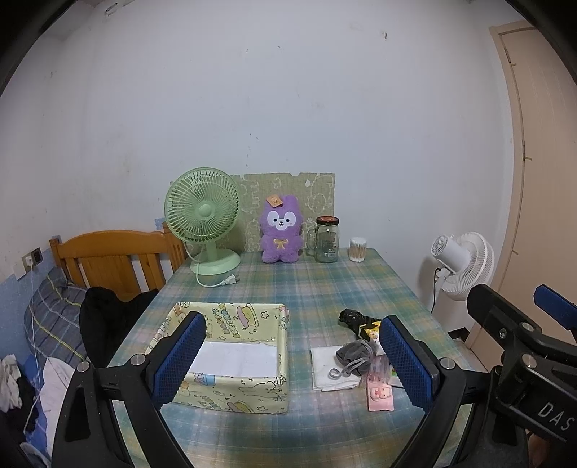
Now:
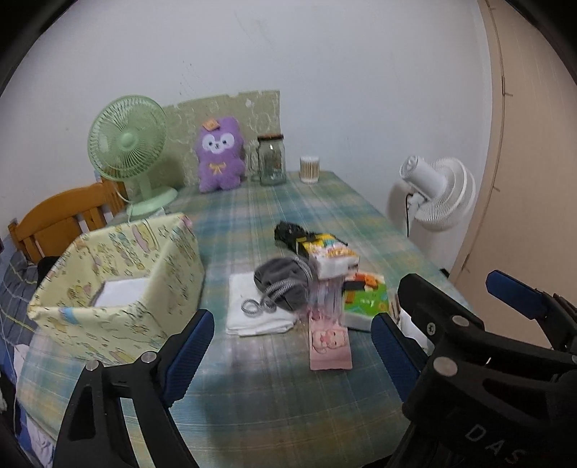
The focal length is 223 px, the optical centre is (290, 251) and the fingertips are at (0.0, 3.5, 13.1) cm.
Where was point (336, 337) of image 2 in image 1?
[385, 391]
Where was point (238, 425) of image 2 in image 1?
[324, 446]
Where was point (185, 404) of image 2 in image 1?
[286, 435]
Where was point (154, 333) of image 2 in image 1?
[283, 392]
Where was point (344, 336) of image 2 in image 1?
[389, 391]
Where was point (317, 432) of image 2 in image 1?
[373, 447]
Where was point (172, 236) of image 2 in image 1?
[283, 325]
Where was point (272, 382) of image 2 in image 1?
[345, 419]
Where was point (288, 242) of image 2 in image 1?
[350, 324]
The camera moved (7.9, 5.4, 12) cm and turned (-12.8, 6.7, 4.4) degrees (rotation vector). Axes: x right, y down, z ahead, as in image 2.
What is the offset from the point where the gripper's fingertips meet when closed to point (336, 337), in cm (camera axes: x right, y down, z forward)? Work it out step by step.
Match in image 1: (385, 391)
Lens distortion: too large to triangulate
Depth ~ 20.6 cm
Right of the camera ~ 4.6 cm
Down from the camera ~ 8.5 cm
Offset = (right, down, depth) - fingertips = (4.6, 8.5, 20.6) - (0.0, 3.5, 13.1) = (4.6, 5.0, 7.5) cm
Between the fingers? no
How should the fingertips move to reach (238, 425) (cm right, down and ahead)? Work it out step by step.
Match in image 1: (324, 446)
Lens distortion: too large to triangulate
Depth ~ 14.1 cm
Right of the camera ~ -4.4 cm
Down from the camera ~ 14.6 cm
Offset = (right, down, depth) - fingertips = (-4.4, 14.6, 14.1) - (0.0, 3.5, 13.1) = (-4.4, 11.1, 1.0) cm
Between the fingers? no
